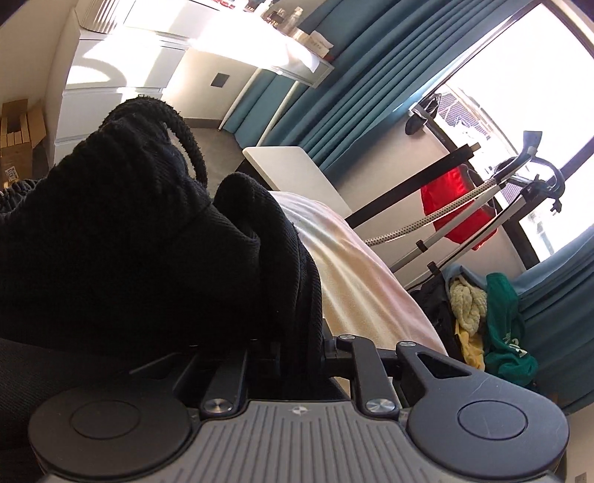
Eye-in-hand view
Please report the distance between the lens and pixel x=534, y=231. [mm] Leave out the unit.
1138
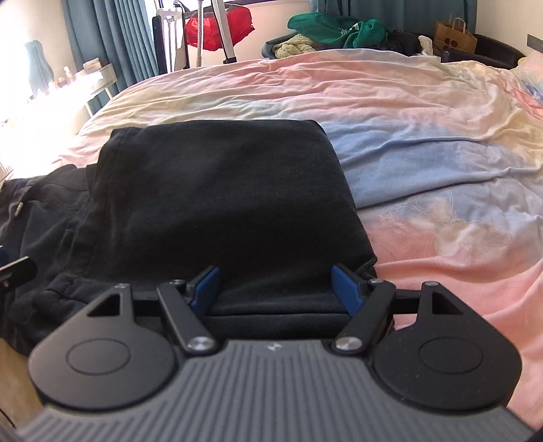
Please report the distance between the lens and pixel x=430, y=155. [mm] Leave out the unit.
271
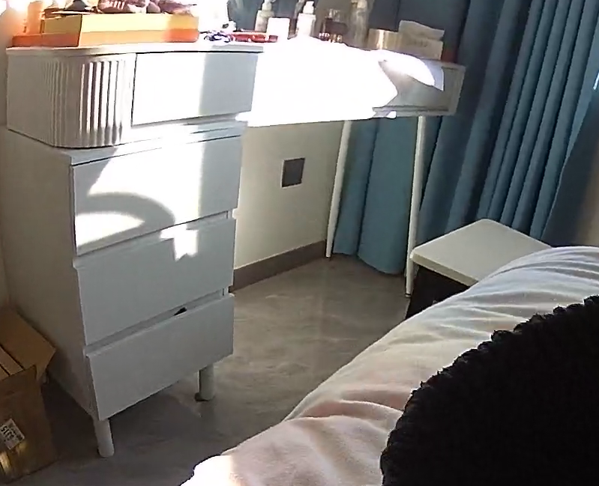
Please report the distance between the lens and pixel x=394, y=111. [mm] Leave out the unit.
1422
